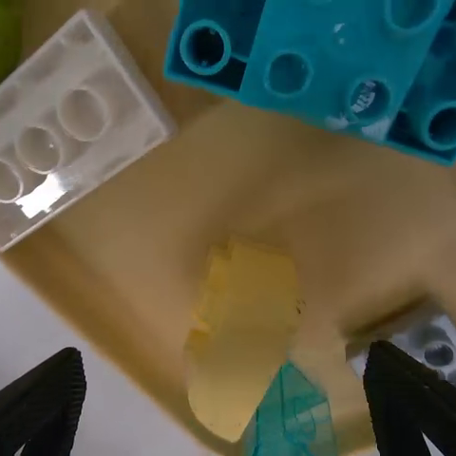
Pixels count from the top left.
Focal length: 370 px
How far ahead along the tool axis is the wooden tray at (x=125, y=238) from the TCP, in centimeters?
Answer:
3.9 centimeters
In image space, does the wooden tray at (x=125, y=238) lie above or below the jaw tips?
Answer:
above
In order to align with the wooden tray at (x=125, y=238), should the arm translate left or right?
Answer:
left
